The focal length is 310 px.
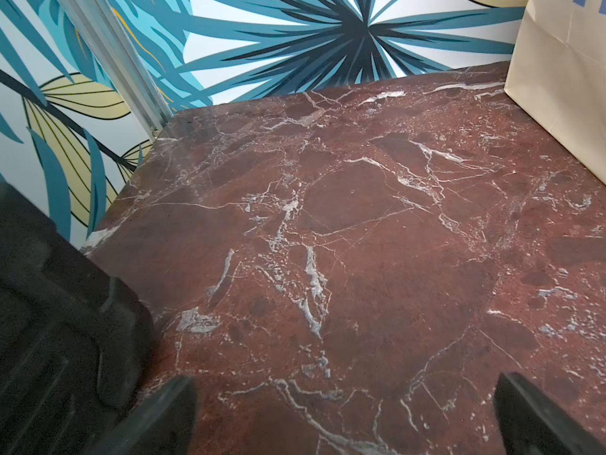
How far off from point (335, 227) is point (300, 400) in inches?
4.54

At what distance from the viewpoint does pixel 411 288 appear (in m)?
0.199

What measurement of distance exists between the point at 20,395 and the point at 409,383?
0.555 feet

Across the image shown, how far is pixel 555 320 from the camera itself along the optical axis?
0.533 ft

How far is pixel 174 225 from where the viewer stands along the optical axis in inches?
11.79

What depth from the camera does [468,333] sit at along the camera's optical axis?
173 mm

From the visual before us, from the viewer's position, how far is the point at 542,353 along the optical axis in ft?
0.511

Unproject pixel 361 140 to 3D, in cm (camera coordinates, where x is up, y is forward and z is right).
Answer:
(8.3, 30.9, 6.1)

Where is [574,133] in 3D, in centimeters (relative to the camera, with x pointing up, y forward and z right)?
(6.9, 21.9, 21.6)

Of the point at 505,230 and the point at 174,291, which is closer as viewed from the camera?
the point at 505,230

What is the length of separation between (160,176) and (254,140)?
10.5 cm

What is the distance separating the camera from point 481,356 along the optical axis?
0.164 metres

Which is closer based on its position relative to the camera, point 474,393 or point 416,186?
point 474,393

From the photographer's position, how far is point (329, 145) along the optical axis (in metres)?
0.316

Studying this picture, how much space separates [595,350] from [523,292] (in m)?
0.041

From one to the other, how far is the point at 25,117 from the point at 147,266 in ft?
0.662

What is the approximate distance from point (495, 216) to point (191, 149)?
321 mm

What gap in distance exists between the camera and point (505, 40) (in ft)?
1.143

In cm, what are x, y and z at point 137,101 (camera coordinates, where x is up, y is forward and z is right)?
(16.2, 45.4, -22.2)

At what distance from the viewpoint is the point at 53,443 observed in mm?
154

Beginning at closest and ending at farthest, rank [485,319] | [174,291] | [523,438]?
[523,438], [485,319], [174,291]

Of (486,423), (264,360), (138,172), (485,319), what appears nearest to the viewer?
(486,423)

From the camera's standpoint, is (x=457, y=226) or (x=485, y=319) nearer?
(x=485, y=319)
